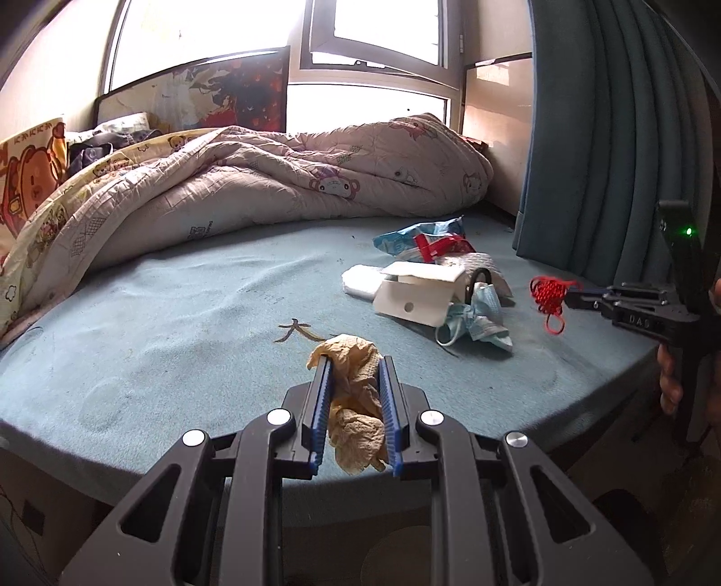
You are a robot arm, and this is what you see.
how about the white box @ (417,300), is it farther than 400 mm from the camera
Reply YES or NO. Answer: NO
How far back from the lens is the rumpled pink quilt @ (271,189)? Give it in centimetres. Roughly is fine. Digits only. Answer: 49
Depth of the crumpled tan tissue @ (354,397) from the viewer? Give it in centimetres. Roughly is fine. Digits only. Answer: 11
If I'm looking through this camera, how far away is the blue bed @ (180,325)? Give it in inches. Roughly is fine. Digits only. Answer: 10
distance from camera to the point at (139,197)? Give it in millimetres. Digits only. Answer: 355
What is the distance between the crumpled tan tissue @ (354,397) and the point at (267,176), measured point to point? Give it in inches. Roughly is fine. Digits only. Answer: 21
